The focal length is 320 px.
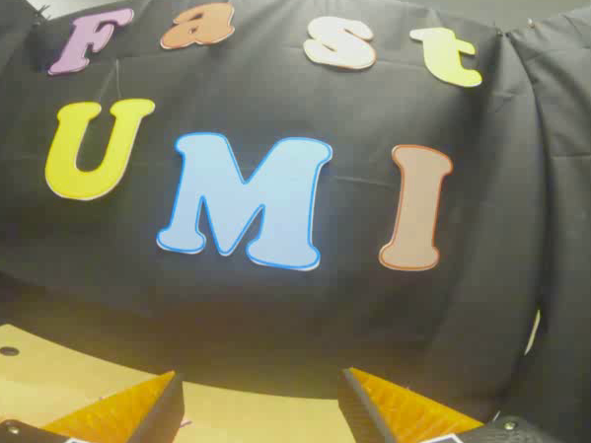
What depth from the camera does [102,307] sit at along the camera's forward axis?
60.4 cm

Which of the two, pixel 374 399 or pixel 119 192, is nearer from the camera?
pixel 374 399

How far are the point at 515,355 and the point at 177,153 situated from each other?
0.988 meters

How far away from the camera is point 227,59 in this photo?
0.693 m

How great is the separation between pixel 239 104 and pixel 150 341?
0.655 m

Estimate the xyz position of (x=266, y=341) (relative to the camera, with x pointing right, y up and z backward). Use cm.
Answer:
(-5.7, -29.4, -63.5)

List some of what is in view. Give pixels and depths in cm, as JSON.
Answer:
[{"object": "shirt", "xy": [32, 400], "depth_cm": 31.4}]

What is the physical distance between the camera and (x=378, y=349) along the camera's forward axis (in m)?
0.655

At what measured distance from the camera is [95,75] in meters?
0.657

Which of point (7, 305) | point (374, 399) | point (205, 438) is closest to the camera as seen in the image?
point (374, 399)

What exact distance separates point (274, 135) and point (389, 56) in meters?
0.413

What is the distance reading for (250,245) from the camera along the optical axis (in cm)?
63.9

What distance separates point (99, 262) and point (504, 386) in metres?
1.053

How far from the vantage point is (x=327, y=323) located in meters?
0.645

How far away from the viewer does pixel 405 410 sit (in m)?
0.097

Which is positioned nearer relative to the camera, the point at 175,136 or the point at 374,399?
the point at 374,399

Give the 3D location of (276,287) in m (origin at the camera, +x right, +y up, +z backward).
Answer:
(-0.037, -0.154, -0.639)

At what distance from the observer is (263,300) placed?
25.08 inches
